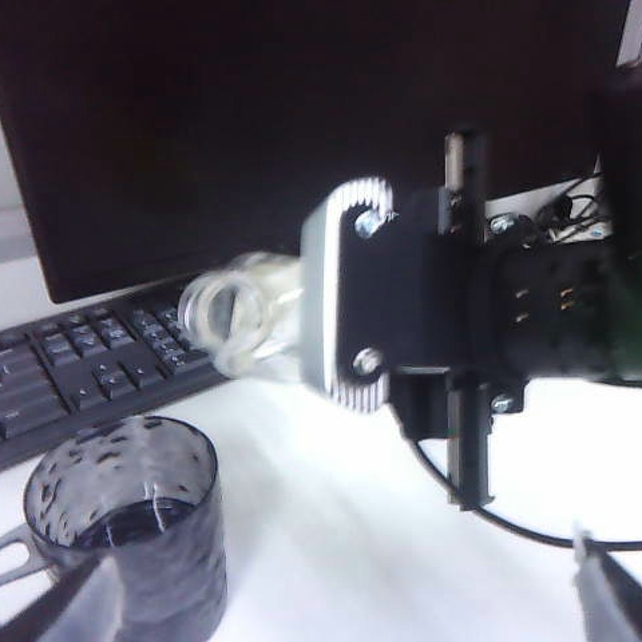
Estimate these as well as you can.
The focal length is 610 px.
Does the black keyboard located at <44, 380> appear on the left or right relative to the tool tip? left
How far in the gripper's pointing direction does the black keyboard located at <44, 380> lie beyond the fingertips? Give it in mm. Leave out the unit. 276
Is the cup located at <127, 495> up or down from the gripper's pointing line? down
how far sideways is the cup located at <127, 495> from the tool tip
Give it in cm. left 13.2
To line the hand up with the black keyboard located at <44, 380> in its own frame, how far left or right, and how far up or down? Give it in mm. left 236, then down 156
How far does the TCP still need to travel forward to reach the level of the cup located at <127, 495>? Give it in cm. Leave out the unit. 16.3
